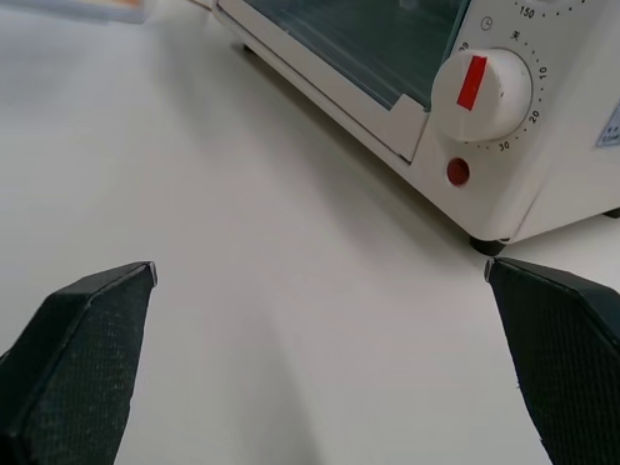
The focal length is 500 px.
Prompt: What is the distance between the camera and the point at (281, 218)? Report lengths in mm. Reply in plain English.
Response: Roughly 262 mm from the viewpoint.

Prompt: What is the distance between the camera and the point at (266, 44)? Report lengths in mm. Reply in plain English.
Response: Roughly 373 mm from the viewpoint.

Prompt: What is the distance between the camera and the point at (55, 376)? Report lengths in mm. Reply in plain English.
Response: Roughly 61 mm from the viewpoint.

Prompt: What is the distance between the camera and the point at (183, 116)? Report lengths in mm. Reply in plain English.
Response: Roughly 338 mm from the viewpoint.

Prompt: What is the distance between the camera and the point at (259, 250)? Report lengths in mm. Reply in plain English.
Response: Roughly 237 mm from the viewpoint.

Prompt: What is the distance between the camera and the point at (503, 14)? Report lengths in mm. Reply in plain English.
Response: Roughly 212 mm from the viewpoint.

